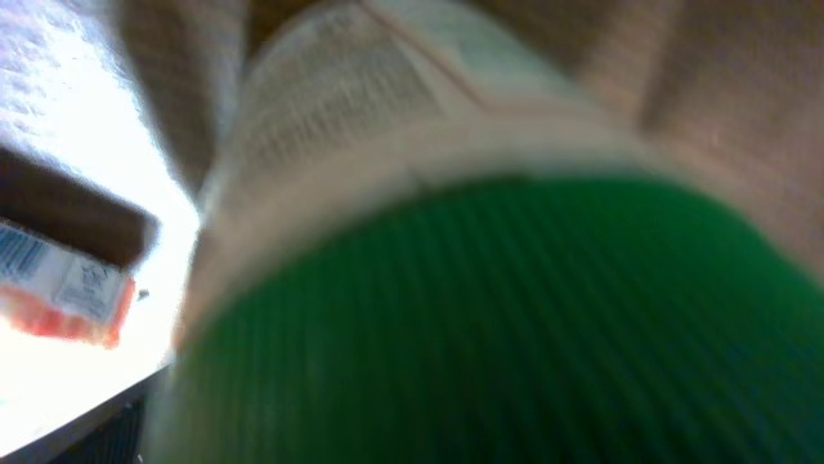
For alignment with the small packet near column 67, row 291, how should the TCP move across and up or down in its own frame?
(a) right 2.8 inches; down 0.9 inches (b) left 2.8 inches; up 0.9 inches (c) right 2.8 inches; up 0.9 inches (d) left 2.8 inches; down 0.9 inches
b
